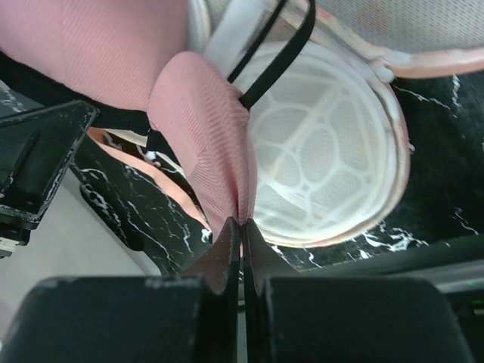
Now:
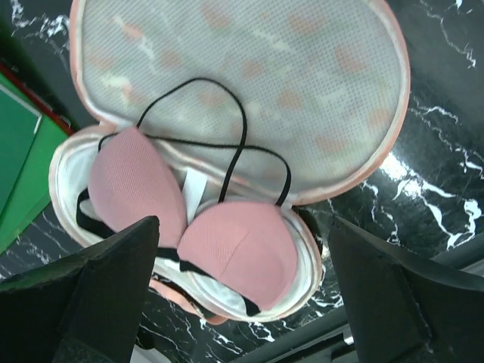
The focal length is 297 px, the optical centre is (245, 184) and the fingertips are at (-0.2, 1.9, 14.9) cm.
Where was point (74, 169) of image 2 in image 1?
out of view
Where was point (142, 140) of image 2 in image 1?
out of view
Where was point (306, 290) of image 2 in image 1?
[372, 213]
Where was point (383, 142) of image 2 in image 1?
out of view
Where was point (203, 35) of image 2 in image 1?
out of view
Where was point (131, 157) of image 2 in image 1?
out of view
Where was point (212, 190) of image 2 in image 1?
[278, 34]
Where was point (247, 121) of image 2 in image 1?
out of view
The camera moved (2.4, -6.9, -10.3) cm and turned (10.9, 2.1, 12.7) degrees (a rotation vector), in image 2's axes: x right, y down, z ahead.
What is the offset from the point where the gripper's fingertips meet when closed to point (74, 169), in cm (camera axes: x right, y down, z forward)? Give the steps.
In image 1: out of view, so can't triangulate
Depth by eye ≈ 33.0 cm
Right of the camera ≈ -19.2 cm
Down from the camera ≈ -1.7 cm
From the fingertips = (right, down, depth) - fingertips = (-19.2, -1.7, 33.0) - (-0.2, 1.9, 14.9) = (-19.0, -3.6, 18.1) cm
If I closed now, would that point be between the fingertips? no
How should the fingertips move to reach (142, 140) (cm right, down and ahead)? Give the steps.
In image 1: out of view, so can't triangulate
Depth by eye ≈ 28.7 cm
Right of the camera = (x - centre x) · depth / focal length = (142 - 245) · 28.7 / 297 = -10.0 cm
Down from the camera = (y - centre y) · depth / focal length = (140 - 184) · 28.7 / 297 = -4.3 cm
From the fingertips = (right, down, depth) - fingertips = (-10.0, -4.3, 28.7) - (-0.2, 1.9, 14.9) = (-9.8, -6.2, 13.8) cm
If I closed now, would that point be between the fingertips? no
